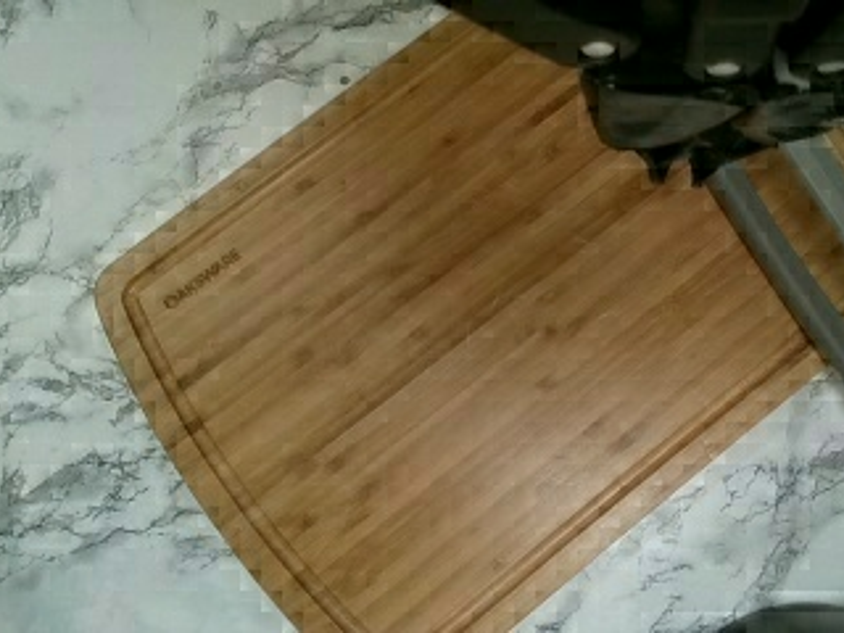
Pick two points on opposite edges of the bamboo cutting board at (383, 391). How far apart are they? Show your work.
True span ~ 30.3 cm
Edge pixels: (215, 517), (657, 187)
Apparent span = sqrt((657 - 215)**2 + (517 - 187)**2) = 552 px
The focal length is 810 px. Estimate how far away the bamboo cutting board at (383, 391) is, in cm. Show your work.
Distance from the camera = focal length * true span / apparent span = 810 * 30.3 / 552 = 44.5 cm
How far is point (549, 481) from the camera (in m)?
0.438
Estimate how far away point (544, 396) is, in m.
0.445
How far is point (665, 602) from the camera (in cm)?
44.4
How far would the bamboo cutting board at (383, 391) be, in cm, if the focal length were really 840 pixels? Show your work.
Distance from the camera = focal length * true span / apparent span = 840 * 30.3 / 552 = 46.1 cm
